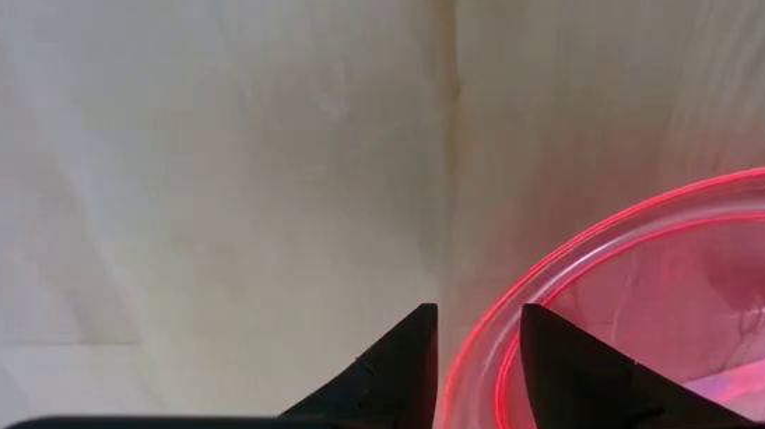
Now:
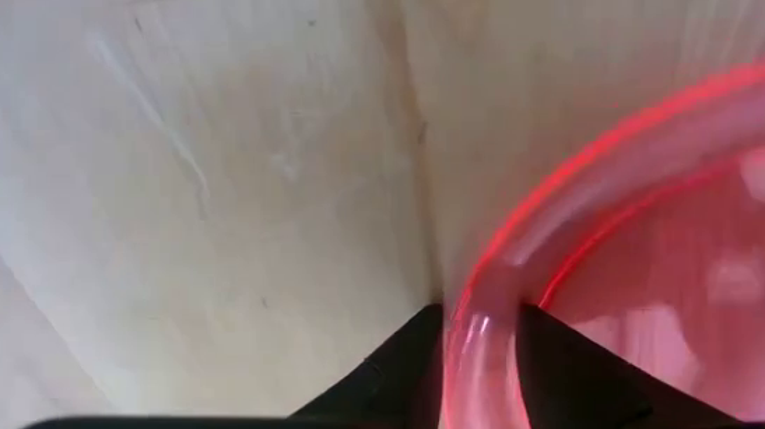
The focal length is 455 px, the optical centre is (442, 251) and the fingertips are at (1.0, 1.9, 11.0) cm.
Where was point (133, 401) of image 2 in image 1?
[163, 341]
